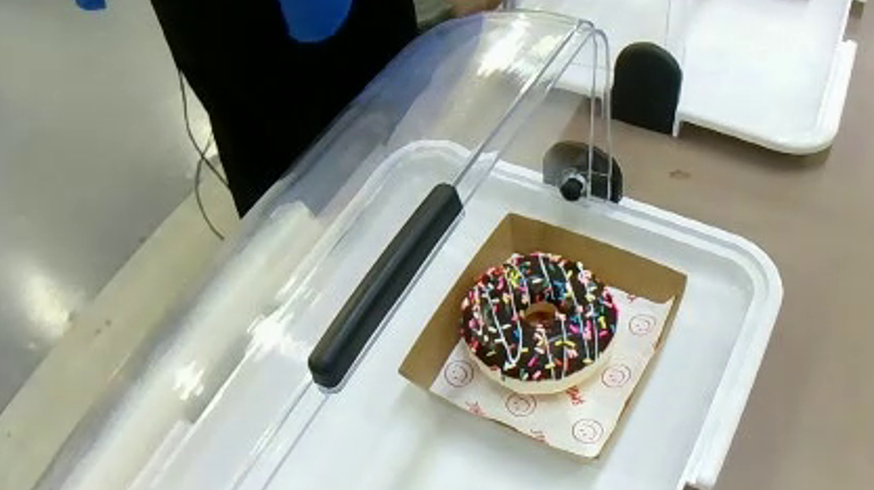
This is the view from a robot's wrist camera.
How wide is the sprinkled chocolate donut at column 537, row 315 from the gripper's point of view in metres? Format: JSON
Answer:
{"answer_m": 0.089}
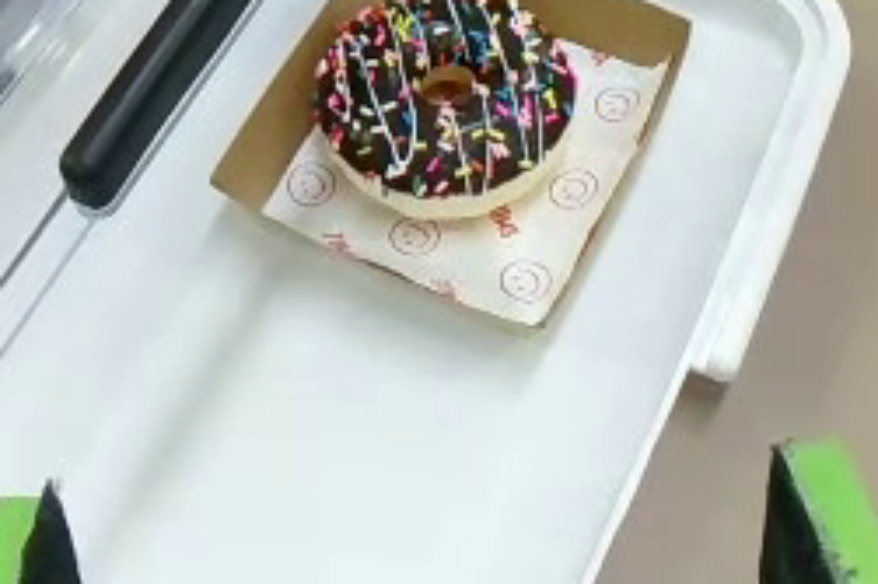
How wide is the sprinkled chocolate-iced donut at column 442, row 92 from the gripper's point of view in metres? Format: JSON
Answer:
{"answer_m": 0.088}
